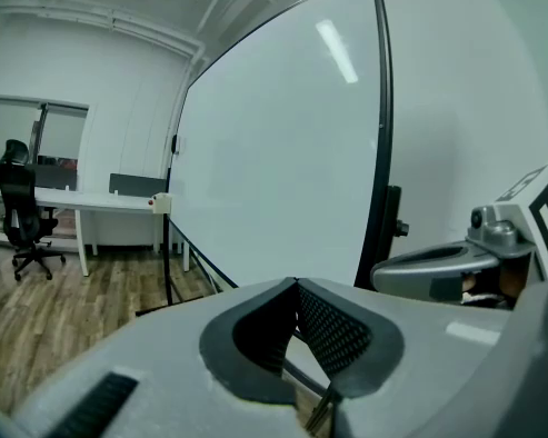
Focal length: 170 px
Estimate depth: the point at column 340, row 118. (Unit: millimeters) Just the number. 239
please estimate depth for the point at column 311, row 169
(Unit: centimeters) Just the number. 28.6
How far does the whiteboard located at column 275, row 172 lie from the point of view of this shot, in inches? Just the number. 13.7
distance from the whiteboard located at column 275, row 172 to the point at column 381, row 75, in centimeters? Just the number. 27.7
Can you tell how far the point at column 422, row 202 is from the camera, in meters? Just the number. 0.413
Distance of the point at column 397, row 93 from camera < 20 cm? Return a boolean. false
